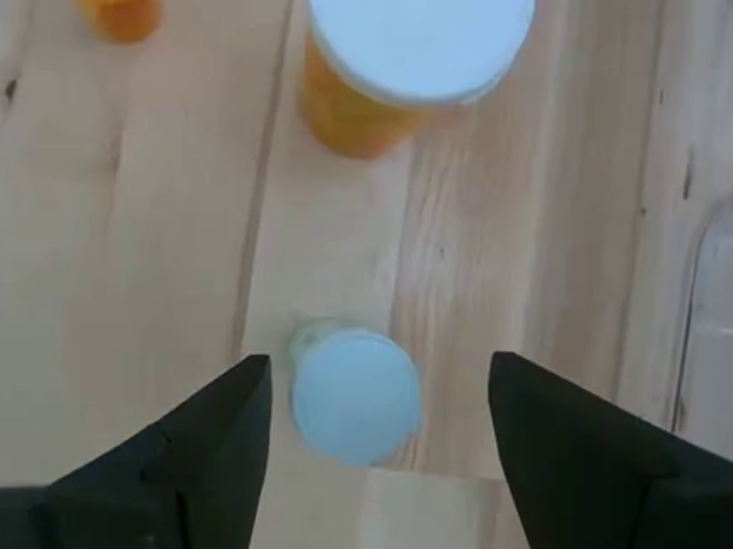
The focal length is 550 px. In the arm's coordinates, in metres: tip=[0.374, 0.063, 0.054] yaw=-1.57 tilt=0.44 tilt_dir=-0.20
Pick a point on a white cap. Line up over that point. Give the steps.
White cap: at (357, 392)
Spot straight below the gripper: (364, 369)
Gap right in the picture ≈ -0.002 m
Gap up in the picture ≈ -0.004 m
Picture right, in the arm's axes = (cos(yaw), sin(yaw)) = (cos(-1.57), sin(-1.57)) = (0.001, -1.000)
Picture up, in the arm's axes = (-sin(yaw), cos(yaw)) = (1.000, 0.001)
Move = gap right * picture right + gap up * picture up = -0.002 * (0.001, -1.000) + (-0.004) * (1.000, 0.001) = (-0.004, 0.002) m
Target = tip + move = (0.374, 0.063) + (-0.004, 0.002) = (0.370, 0.065) m
Distance to move = sqrt((-0.004)^2 + 0.002^2) = 0.004 m
Lined up already (within 0.02 m)? 0.004 < 0.02, so yes
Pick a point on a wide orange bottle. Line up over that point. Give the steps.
Wide orange bottle: at (416, 45)
Spot straight below the gripper: (364, 369)
Gap right in the picture ≈ 0.008 m
Gap up in the picture ≈ 0.063 m
Picture right, in the arm's axes = (cos(yaw), sin(yaw)) = (cos(-1.57), sin(-1.57)) = (0.001, -1.000)
Picture up, in the arm's axes = (-sin(yaw), cos(yaw)) = (1.000, 0.001)
Move = gap right * picture right + gap up * picture up = 0.008 * (0.001, -1.000) + 0.063 * (1.000, 0.001) = (0.063, -0.008) m
Target = tip + move = (0.374, 0.063) + (0.063, -0.008) = (0.437, 0.055) m
Distance to move = sqrt(0.063^2 + (-0.008)^2) = 0.064 m
Lined up already (within 0.02 m)? 0.064 >= 0.02, so no
